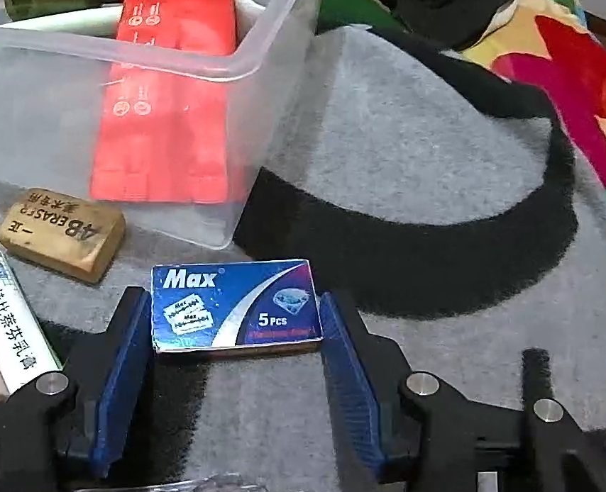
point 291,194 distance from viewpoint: 16 cm.
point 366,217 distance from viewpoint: 16 cm.
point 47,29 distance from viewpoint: 18 cm.
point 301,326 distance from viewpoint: 12 cm.
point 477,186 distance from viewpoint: 17 cm.
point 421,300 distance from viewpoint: 14 cm.
